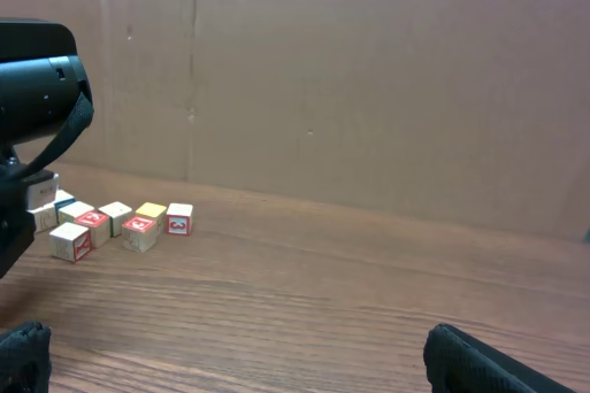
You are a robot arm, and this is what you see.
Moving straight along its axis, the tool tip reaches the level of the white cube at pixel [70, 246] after 27 cm.
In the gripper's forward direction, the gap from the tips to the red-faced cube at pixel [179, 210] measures 36 cm.
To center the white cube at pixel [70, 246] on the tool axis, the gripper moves 19 cm to the left and 13 cm down.
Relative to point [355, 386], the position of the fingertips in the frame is higher.
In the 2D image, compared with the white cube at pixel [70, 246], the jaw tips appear lower.
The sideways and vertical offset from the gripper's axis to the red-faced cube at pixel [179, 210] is 9 cm to the left and 13 cm down.
